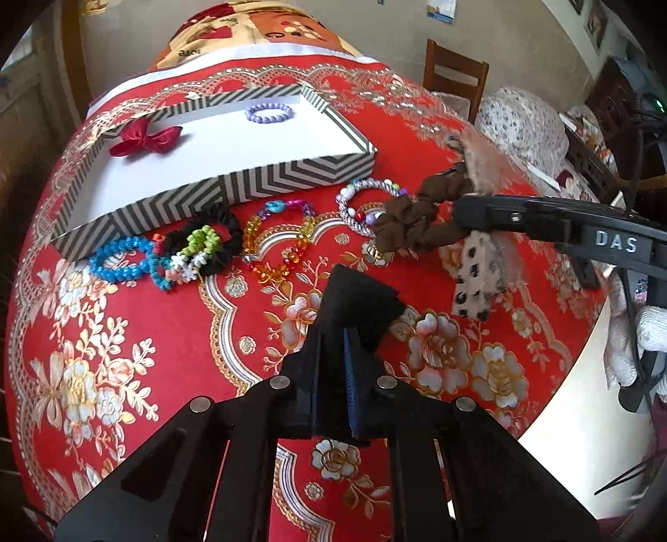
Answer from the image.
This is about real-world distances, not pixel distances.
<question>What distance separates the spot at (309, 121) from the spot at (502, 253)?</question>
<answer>about 30.5 centimetres</answer>
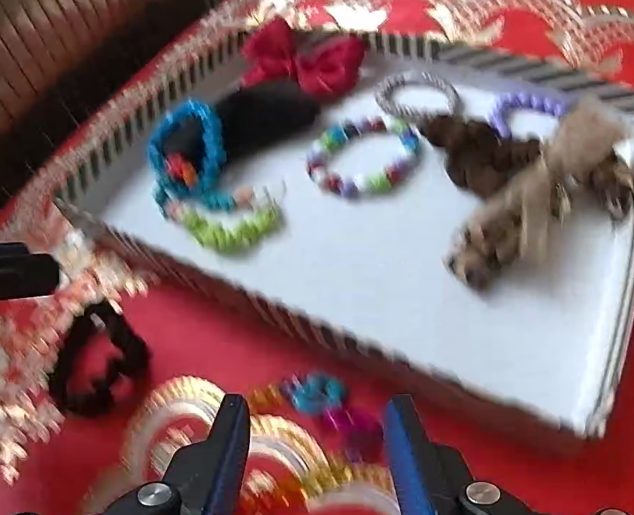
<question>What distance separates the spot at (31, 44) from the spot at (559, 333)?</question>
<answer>about 59.5 centimetres</answer>
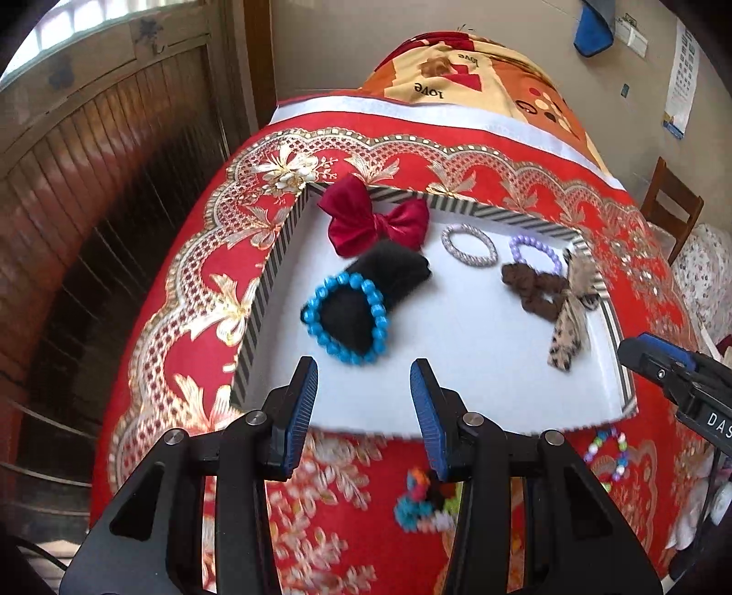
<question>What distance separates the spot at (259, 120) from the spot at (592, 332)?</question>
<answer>about 80.5 centimetres</answer>
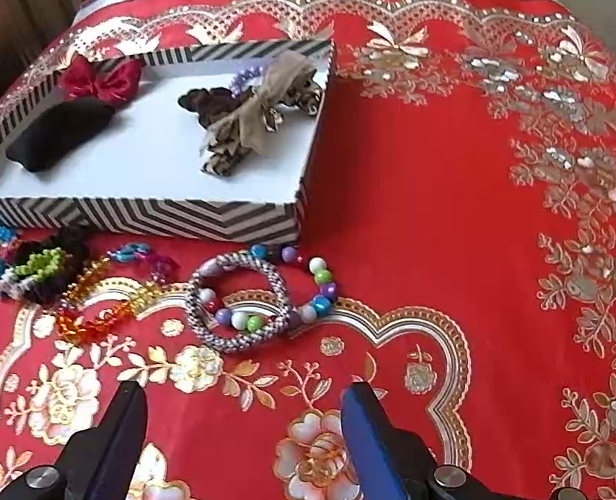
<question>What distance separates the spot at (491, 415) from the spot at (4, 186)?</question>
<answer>about 43.2 centimetres</answer>
